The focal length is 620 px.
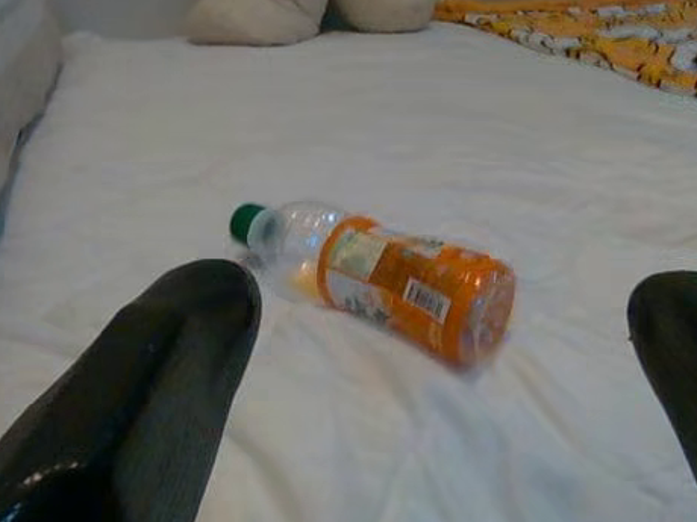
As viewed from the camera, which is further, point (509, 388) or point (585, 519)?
point (509, 388)

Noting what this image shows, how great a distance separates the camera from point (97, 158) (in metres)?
0.61

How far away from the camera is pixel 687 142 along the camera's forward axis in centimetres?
60.1

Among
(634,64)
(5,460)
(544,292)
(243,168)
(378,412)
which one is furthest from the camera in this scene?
(634,64)

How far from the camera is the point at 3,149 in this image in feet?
1.73

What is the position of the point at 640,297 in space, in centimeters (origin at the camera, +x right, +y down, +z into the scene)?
(4.7, 0.6, 9.9)

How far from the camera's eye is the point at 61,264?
0.43 metres

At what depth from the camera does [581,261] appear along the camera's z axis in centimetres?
40.4

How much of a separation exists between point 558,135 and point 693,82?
0.972 feet

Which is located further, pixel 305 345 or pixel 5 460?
pixel 305 345

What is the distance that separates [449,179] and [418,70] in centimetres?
41.6

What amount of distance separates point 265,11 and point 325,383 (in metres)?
0.90

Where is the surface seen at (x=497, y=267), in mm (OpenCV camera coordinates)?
(76, 3, 313)

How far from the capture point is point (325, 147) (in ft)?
2.02

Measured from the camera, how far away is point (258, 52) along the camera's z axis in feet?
3.31

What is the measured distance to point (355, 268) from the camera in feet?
1.10

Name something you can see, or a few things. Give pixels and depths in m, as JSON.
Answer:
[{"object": "bottle", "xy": [385, 274], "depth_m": 0.328}]

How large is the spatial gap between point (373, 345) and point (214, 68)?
0.69 m
